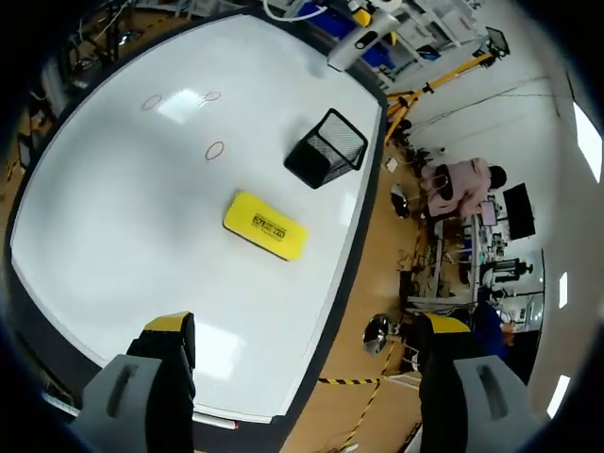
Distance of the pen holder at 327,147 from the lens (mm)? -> 231 mm.
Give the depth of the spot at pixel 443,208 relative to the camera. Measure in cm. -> 141.2 cm.
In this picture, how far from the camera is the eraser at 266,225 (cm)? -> 24.5 cm.
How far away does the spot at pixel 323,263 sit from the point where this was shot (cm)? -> 31.2 cm.
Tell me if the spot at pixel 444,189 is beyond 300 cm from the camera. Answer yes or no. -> No.
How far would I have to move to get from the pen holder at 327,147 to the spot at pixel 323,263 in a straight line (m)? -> 0.175 m.
